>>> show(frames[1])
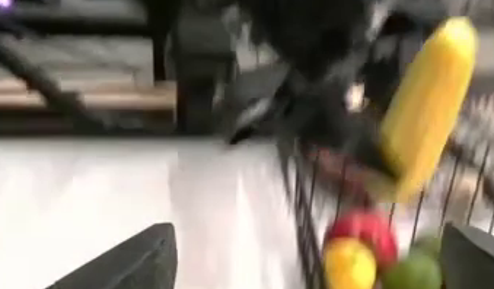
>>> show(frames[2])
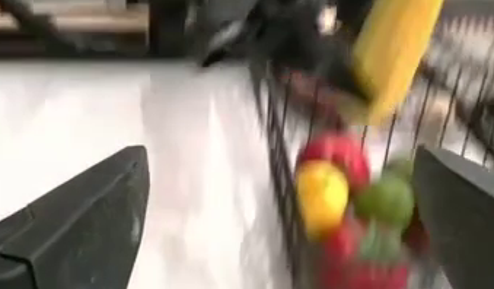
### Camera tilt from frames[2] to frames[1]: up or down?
Up

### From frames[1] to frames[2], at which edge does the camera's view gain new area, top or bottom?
Bottom

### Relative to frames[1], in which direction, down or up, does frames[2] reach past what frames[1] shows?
Down

